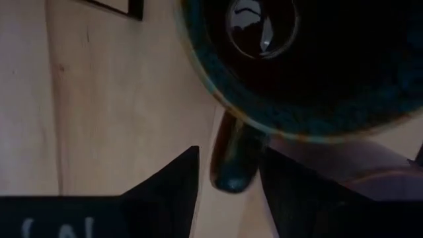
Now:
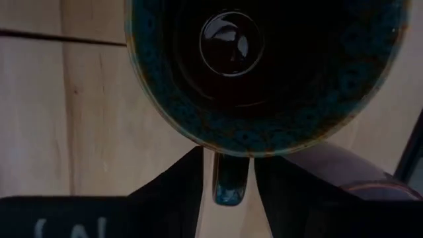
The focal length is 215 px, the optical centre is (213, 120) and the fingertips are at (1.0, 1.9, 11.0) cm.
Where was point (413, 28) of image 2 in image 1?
out of view
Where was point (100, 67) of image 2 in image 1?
[88, 42]
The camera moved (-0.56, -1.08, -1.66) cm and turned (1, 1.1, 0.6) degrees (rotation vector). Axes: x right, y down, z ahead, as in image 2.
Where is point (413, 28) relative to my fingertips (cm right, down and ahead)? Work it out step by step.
Same point in image 1: out of view, so can't triangulate
Depth by eye ≈ 18.4 cm
Right of the camera ≈ 17.4 cm
Down from the camera ≈ -8.0 cm
From the fingertips = (right, down, depth) - fingertips = (17.4, -8.0, 18.4) - (1.0, 1.9, 11.0) = (16.4, -9.9, 7.4) cm
Would closing now pinch that exact spot? no
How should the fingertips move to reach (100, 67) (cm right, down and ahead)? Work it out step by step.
Same point in image 1: (88, 42)
Lens distortion: small
With the camera's turn undone = (88, 42) rotated by (-1, -1.1, -0.6) degrees = (82, 47)
Shift in y = 47 - 67 = -20 px
Pixels from centre = 47 - 120 = -73 px
Depth = (focal length · move down - pixels from centre · move ahead) / shift = (215 · (-1.08) - (-73) · (-1.66)) / (-20) = (-232.2 - 121.18) / (-20) = -353.38 / (-20) = 17.7 cm
Right of the camera = (x - centre x) · depth / focal length = (100 - 213) · 17.7 / 215 = -9.3 cm
Down from the camera = (y - centre y) · depth / focal length = (67 - 120) · 17.7 / 215 = -4.4 cm
From the fingertips = (right, down, depth) - fingertips = (-9.3, -4.4, 17.7) - (1.0, 1.9, 11.0) = (-10.3, -6.3, 6.7) cm
Would closing now pinch that exact spot? no
